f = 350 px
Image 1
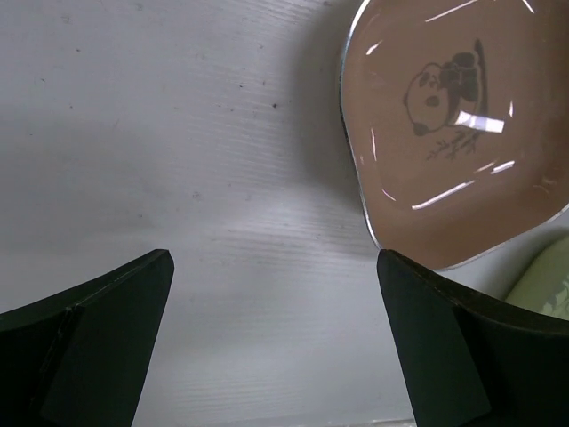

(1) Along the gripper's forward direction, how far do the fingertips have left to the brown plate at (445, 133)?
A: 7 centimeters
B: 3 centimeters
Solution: A
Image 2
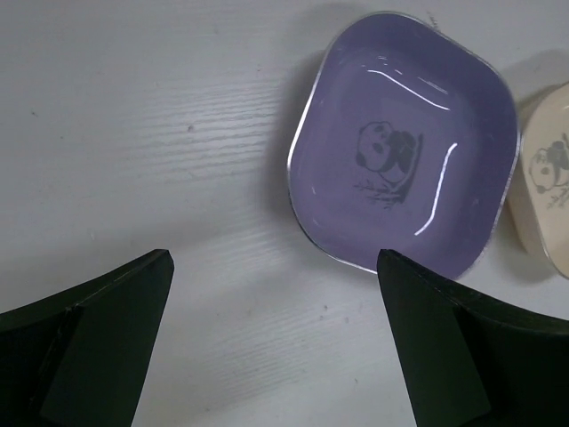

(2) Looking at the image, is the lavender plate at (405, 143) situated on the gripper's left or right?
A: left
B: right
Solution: B
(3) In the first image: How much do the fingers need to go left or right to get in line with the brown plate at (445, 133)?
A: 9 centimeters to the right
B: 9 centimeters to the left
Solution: A
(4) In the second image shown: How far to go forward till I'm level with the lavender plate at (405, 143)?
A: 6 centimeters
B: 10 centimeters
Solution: B
